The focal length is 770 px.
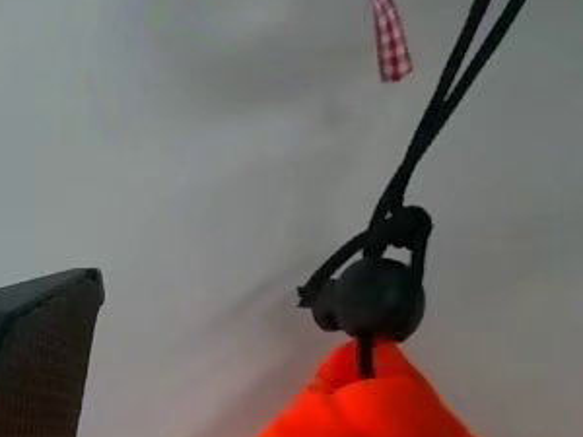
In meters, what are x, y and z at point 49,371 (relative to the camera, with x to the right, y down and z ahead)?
(-0.026, 0.017, 0.082)

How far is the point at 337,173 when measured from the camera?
0.168m

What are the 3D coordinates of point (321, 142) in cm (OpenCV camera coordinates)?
(0.7, -1.7, 17.2)

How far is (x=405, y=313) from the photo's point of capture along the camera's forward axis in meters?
0.122

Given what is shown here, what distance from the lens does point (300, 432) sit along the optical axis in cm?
12.6

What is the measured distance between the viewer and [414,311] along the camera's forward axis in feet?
0.404

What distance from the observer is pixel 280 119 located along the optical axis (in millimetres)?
175

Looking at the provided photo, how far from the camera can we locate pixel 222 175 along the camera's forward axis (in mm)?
170

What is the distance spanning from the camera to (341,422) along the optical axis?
121mm

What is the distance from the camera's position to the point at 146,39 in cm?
18.7

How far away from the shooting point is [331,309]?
134mm

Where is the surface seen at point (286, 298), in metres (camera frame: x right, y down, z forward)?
(-0.001, 0.016, 0.156)
